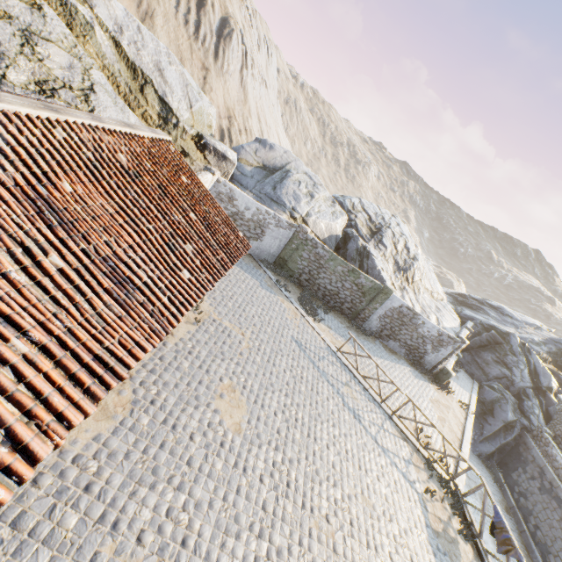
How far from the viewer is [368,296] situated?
57.3 ft

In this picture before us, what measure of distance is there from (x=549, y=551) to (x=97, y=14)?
111 feet

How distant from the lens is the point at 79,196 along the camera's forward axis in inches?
182

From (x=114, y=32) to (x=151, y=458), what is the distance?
16115 mm

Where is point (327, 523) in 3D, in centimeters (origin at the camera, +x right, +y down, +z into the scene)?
(116, 601, 695)

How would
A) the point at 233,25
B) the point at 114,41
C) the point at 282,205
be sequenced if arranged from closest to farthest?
1. the point at 114,41
2. the point at 282,205
3. the point at 233,25

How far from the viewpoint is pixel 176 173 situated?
7.93 m

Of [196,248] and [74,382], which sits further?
[196,248]

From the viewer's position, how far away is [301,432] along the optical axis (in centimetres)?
872

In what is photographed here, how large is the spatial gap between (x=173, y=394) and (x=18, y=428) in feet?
16.5

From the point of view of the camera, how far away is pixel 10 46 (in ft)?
28.7

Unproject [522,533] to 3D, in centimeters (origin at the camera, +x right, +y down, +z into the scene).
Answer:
(1415, 1482, 1650)

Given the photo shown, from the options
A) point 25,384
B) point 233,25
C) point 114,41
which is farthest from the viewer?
point 233,25

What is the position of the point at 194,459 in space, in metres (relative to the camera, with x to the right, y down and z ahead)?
(-1.95, 4.04, 6.35)

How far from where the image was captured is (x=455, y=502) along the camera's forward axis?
9.98m

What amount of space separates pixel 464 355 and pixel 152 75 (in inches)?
1208

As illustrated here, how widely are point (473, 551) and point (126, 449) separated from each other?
437 inches

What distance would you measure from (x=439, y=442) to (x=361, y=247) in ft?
40.2

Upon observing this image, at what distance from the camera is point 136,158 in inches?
262

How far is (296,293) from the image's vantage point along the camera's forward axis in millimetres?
16688

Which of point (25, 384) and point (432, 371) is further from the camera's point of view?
point (432, 371)

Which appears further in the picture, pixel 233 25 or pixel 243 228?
pixel 233 25

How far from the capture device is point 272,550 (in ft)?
19.2
